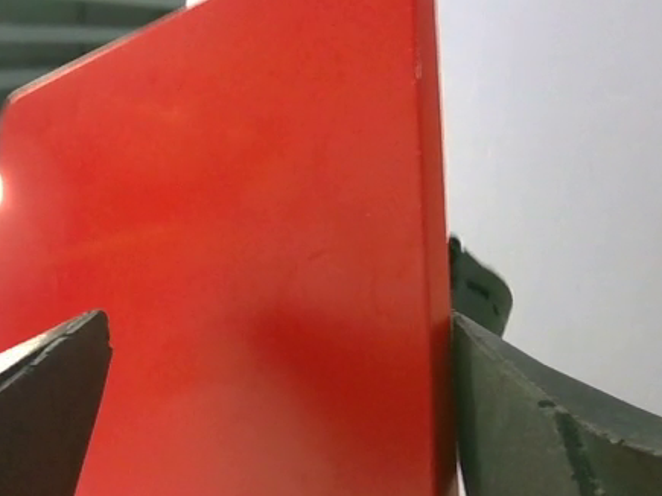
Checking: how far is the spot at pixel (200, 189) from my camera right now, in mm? 177
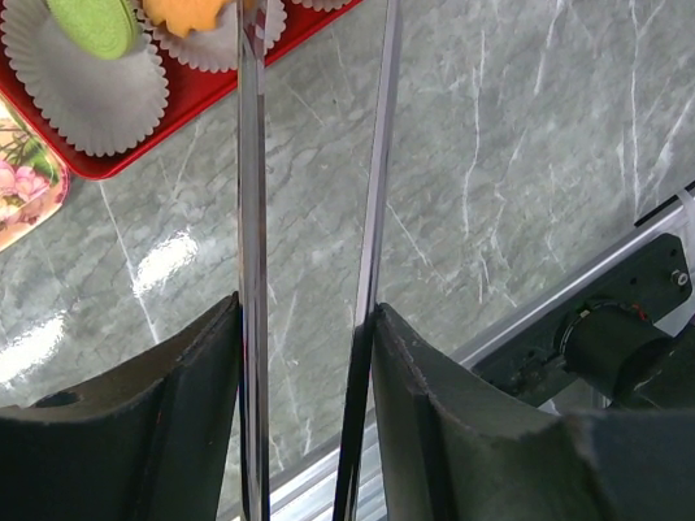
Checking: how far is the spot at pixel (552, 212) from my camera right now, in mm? 372
